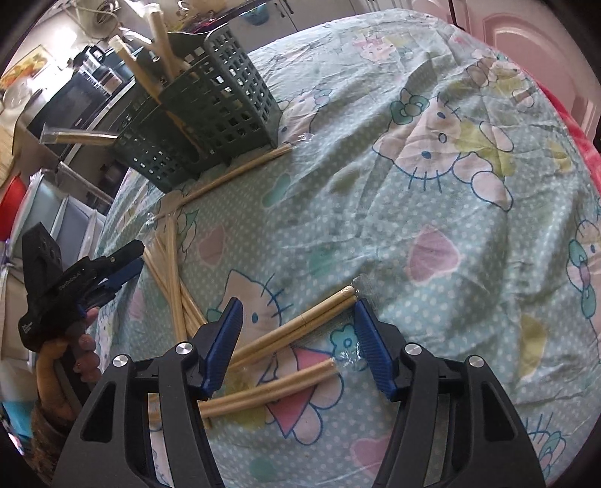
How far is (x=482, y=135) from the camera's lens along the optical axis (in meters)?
0.12

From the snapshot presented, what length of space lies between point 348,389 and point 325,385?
12 mm

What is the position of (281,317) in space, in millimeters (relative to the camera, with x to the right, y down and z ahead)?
(-10, 41, 131)

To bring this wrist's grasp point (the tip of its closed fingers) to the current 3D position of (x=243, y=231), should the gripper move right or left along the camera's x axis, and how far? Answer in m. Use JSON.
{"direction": "left", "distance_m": 0.043}

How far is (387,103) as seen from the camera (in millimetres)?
156

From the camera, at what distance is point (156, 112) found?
0.15 metres

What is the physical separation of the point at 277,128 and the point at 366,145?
9.6 centimetres

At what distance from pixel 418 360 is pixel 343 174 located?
0.407 ft

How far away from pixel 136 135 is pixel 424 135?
26.2 centimetres

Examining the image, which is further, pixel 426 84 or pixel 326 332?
pixel 426 84

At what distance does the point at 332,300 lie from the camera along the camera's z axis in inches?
4.63

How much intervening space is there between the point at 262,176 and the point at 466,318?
17.6cm

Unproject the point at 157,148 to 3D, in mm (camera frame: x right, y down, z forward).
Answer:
(-149, -104, 194)

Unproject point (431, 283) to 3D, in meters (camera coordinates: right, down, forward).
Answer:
(0.067, 0.019, 0.102)

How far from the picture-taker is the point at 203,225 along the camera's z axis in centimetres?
19.6

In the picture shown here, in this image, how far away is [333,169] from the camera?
158 mm

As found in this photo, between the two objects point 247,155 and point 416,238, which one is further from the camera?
point 247,155

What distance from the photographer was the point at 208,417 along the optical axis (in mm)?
121

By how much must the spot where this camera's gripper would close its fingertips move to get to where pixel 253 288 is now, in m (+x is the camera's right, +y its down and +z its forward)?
(-0.031, -0.009, 0.018)

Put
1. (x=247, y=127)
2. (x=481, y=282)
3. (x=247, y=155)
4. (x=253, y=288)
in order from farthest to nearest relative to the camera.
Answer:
(x=247, y=155), (x=247, y=127), (x=253, y=288), (x=481, y=282)

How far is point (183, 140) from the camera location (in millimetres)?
193

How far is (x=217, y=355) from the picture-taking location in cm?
7.7

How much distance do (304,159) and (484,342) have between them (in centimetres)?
17.3

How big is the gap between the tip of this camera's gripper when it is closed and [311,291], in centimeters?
1.2

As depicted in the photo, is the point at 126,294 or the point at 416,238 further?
the point at 126,294

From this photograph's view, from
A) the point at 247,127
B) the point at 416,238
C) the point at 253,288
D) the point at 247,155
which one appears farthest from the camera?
the point at 247,155

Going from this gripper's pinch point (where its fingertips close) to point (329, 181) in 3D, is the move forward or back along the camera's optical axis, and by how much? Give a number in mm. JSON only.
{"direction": "forward", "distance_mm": 25}
